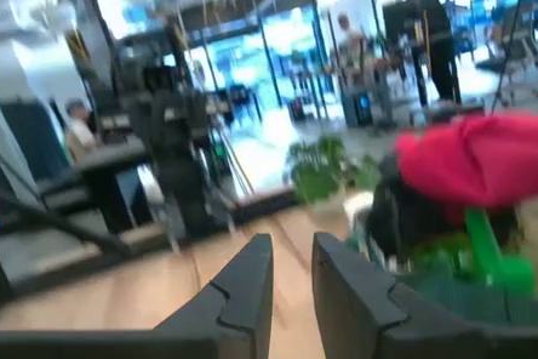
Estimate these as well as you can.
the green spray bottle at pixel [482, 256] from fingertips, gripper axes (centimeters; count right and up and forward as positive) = 10.6, -5.1, 7.9
